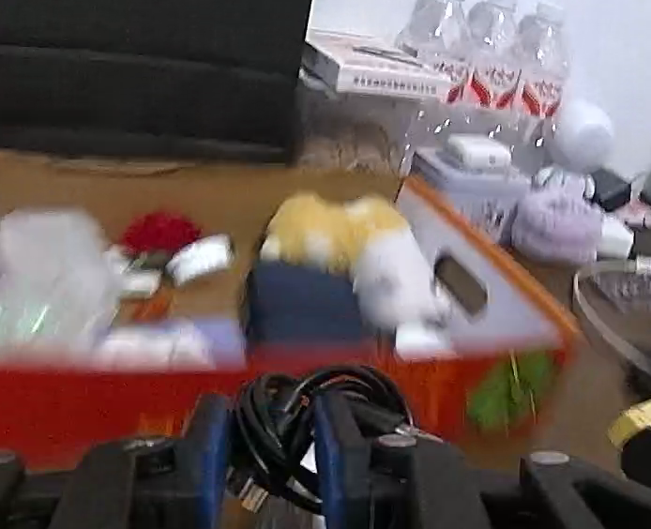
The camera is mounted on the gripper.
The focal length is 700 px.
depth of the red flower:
449 mm
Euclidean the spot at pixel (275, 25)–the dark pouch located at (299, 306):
233 mm
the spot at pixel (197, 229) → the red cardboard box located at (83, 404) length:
209 mm
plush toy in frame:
yes
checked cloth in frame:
no
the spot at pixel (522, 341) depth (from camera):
346 mm
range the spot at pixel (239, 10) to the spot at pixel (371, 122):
151 mm
